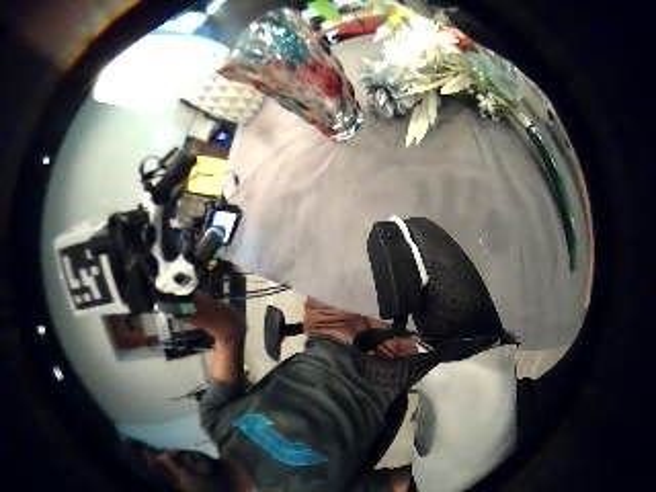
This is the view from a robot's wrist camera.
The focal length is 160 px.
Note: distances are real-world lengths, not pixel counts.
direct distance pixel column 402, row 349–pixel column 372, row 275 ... 28.5 centimetres
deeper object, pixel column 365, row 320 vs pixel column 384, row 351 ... Pixel column 365, row 320
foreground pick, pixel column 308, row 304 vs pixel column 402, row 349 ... Pixel column 402, row 349
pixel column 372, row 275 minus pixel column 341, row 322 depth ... -20.1 centimetres
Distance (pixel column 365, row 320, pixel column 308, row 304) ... 20.6 centimetres
